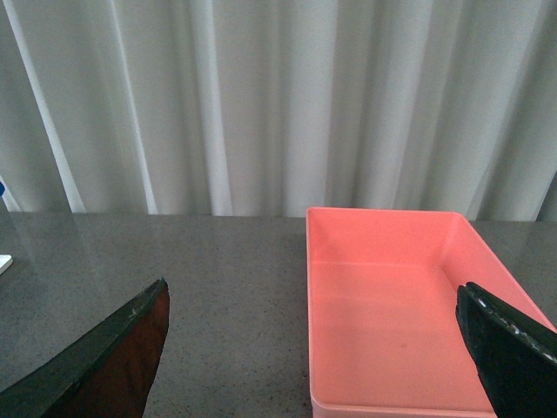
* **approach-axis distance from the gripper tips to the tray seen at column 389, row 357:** 20.5 cm
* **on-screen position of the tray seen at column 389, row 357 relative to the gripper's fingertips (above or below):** below
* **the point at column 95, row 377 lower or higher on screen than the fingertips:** lower
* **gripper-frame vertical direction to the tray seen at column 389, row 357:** down
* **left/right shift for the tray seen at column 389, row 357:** 12.9 cm to the right
